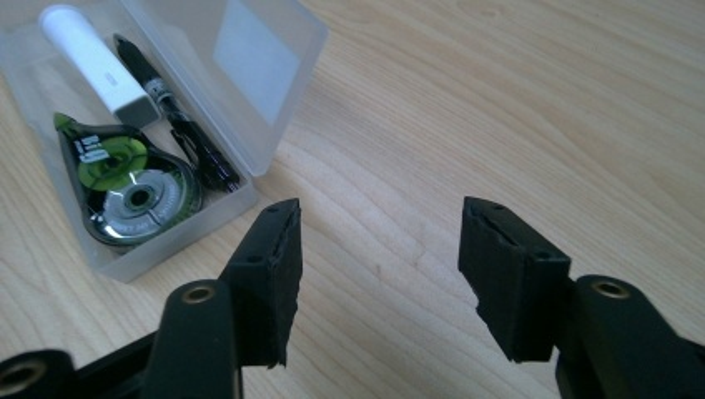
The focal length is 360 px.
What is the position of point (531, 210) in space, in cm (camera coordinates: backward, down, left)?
(-18.2, 0.6, -9.0)

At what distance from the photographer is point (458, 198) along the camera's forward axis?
7.24 inches

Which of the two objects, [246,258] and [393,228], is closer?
[246,258]

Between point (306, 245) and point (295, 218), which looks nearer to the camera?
point (295, 218)

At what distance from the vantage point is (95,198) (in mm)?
162

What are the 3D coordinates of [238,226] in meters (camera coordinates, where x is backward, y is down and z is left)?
(-0.174, 0.013, 0.055)

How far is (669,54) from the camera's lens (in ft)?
0.78

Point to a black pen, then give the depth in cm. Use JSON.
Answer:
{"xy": [178, 125], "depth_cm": 18.8}

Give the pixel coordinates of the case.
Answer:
[250, 82]

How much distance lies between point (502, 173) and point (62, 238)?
0.22m

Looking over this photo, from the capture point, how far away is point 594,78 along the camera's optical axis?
0.741 ft

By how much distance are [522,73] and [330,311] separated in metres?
0.19

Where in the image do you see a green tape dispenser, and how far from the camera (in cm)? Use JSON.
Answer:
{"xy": [125, 188], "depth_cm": 16.4}

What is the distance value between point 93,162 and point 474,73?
0.21m

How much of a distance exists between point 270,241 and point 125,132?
146 mm

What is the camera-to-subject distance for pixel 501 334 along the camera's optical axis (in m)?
0.08

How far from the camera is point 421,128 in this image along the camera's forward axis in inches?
8.05

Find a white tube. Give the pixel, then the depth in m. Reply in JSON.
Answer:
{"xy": [95, 64], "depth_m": 0.192}

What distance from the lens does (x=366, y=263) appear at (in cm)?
16.7

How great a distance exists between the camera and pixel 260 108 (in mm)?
158

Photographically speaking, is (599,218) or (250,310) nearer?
(250,310)
